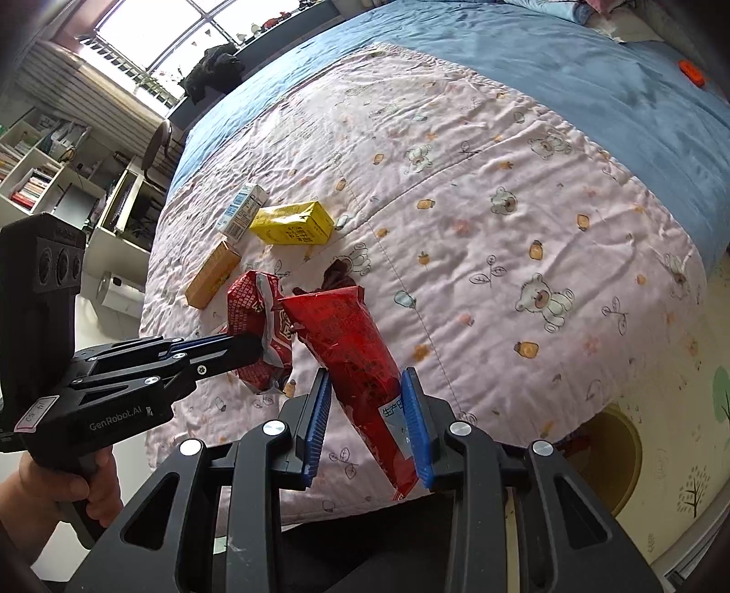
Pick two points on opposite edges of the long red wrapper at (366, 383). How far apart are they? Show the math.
True span ≈ 3.1 cm
Edges: (338, 400), (397, 367)
Apparent span = √((397 - 338)² + (400 - 367)²) = 68 px
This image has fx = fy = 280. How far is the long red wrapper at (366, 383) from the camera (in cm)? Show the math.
Depth = focal length · true span / apparent span = 280 · 3.1 / 68 = 12.8 cm
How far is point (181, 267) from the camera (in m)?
0.57
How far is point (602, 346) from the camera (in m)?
0.19
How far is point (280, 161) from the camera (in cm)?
52.0
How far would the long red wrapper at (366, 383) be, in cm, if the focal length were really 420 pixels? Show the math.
Depth = focal length · true span / apparent span = 420 · 3.1 / 68 = 19.1 cm
